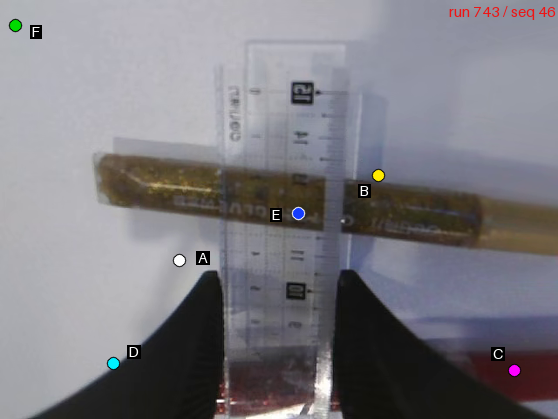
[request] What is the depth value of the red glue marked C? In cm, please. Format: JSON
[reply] {"result_cm": 11.6}
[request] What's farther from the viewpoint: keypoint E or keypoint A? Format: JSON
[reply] {"result": "keypoint A"}
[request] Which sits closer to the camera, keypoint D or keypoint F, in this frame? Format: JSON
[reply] {"result": "keypoint F"}
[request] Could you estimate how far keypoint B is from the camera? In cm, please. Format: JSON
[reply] {"result_cm": 11.0}
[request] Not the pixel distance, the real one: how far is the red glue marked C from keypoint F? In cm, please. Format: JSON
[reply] {"result_cm": 15.9}
